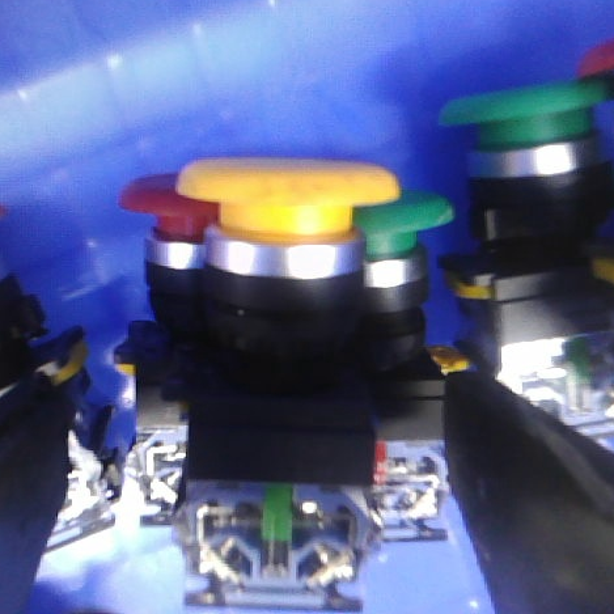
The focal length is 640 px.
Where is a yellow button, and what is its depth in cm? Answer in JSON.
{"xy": [274, 200], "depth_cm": 10.2}
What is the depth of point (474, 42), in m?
0.157
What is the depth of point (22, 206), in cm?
16.0
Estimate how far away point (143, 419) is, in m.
0.125
